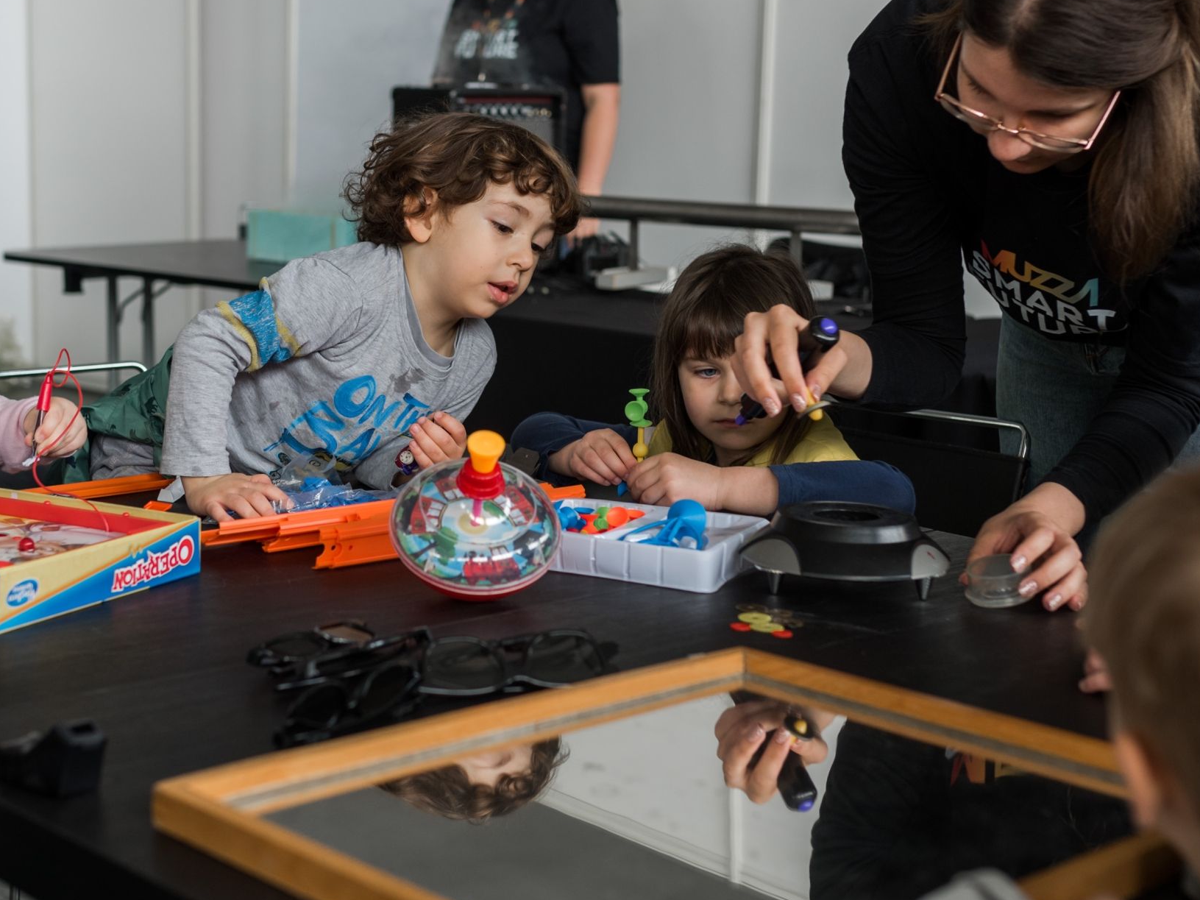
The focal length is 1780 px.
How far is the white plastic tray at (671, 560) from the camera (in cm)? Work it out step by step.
Edges: (560, 535), (739, 558)
True size parallel to the image plane ≈ 16.3 cm
Apparent size = sqrt((739 - 560)^2 + (558 - 535)^2) = 180 px
Depth = focal length * true size / apparent size = 1780 * 16.3 / 180 = 161.2 cm
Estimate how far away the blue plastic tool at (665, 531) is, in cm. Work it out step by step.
Edges: (621, 538), (703, 547)
True size parallel to the image plane ≈ 7.6 cm
Apparent size = sqrt((703 - 621)^2 + (547 - 538)^2) = 82 px
Depth = focal length * true size / apparent size = 1780 * 7.6 / 82 = 165.0 cm
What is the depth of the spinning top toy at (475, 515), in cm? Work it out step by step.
Edges: (426, 468), (524, 587)
True size parallel to the image plane ≈ 13.2 cm
Apparent size = sqrt((524 - 426)^2 + (587 - 468)^2) = 154 px
Depth = focal length * true size / apparent size = 1780 * 13.2 / 154 = 152.6 cm
